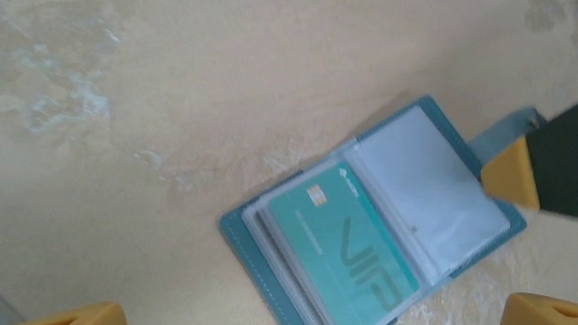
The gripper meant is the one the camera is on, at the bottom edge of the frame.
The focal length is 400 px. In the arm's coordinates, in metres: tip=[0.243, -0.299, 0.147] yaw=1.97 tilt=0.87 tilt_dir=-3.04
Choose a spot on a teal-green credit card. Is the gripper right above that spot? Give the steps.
Teal-green credit card: pixel (344, 246)
Spot straight below the gripper: (228, 317)
Error right in the picture ≈ 0.060 m
Error up in the picture ≈ 0.039 m
Picture right, in the arm's axes = (cos(yaw), sin(yaw)) = (cos(1.97), sin(1.97)) = (-0.389, 0.921)
Picture up, in the arm's axes = (-sin(yaw), cos(yaw)) = (-0.921, -0.389)
Move = error right × picture right + error up × picture up = 0.060 × (-0.389, 0.921) + 0.039 × (-0.921, -0.389) = (-0.059, 0.040) m
New position = tip + move = (0.243, -0.299) + (-0.059, 0.040) = (0.184, -0.259) m
Distance to move = √((-0.059)² + 0.040²) = 0.071 m
Lined up (within 0.02 m)? 0.071 ≥ 0.02, so no
